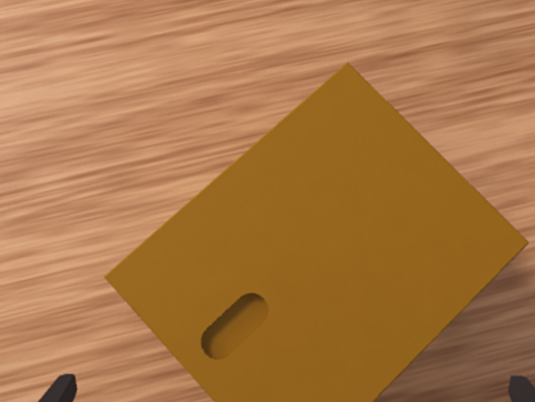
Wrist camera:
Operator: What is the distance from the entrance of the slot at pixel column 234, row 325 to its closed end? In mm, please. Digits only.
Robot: 3
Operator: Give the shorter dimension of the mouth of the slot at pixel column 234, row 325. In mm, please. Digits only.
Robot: 11
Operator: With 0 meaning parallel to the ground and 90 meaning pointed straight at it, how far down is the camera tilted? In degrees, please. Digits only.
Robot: 78
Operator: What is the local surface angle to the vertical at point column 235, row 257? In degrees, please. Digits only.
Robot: 90
